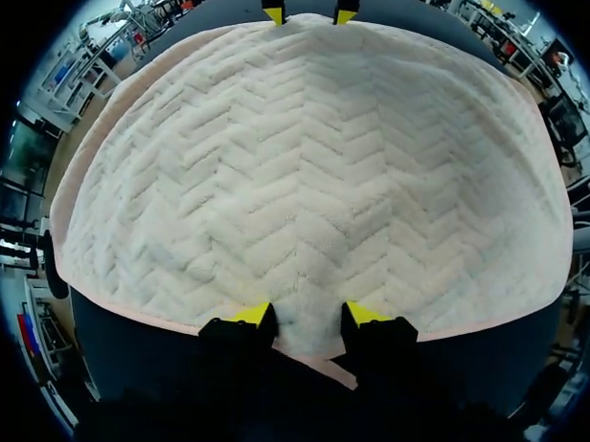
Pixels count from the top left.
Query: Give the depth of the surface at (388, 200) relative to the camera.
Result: About 10.6 cm
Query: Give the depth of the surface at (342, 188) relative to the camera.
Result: About 10.8 cm
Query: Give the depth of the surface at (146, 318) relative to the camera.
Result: About 10.5 cm
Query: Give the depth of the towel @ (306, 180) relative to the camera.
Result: About 11.0 cm
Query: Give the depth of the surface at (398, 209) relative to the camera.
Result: About 10.6 cm
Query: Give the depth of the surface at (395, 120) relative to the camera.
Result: About 11.1 cm
